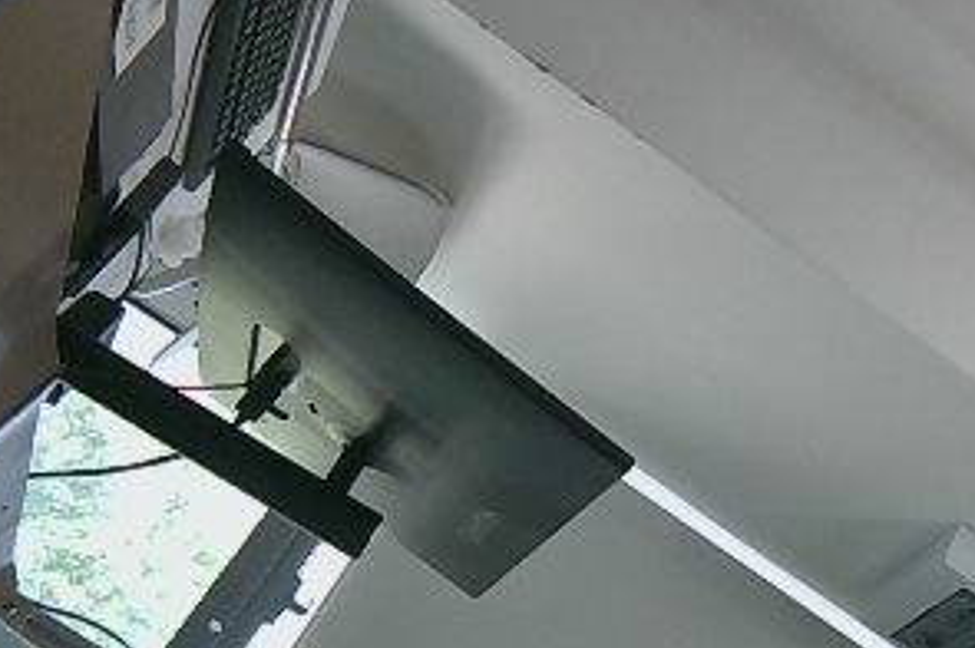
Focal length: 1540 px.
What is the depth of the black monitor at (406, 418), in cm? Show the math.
Real span ~ 31.2 cm
Edges: (202, 257), (550, 532)
Span in pixels = sqrt((550 - 202)**2 + (532 - 257)**2) = 444 px
Depth = focal length * real span / span in pixels = 1540 * 31.2 / 444 = 108.2 cm
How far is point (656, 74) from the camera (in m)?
2.353
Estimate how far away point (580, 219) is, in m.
2.483
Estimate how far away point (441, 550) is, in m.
1.320
